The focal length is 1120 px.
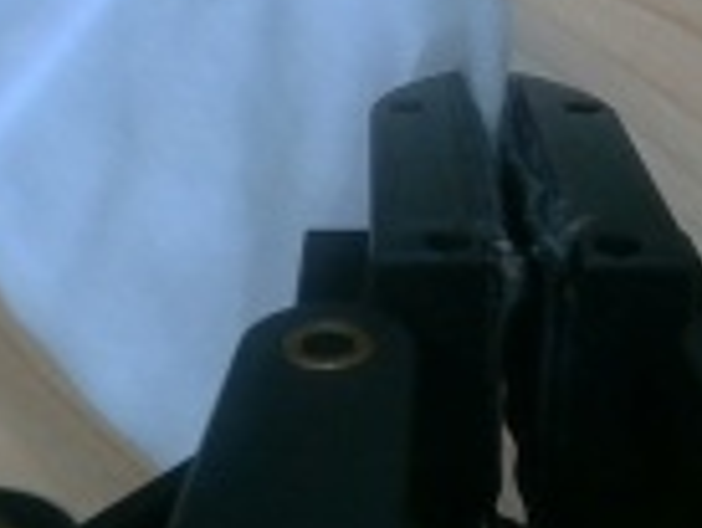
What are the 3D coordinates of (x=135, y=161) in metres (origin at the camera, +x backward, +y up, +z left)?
(-0.160, 0.015, 0.031)

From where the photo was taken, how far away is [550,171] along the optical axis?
3.48 inches

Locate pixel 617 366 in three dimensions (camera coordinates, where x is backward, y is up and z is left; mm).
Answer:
(-78, -7, -18)

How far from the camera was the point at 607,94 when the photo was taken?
7.47 inches

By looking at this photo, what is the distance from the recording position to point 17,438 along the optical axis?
0.172 m

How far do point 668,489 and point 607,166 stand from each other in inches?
0.99

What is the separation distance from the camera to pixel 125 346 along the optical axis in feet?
0.509

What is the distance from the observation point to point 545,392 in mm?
82

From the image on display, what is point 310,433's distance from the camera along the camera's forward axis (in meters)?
0.066

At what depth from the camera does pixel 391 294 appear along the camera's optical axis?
79 mm

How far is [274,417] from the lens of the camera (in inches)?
2.67

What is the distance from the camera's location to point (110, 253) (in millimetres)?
159

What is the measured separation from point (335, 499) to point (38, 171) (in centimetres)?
11.5

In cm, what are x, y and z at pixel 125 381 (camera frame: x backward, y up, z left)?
(-15.4, -1.5, 3.0)
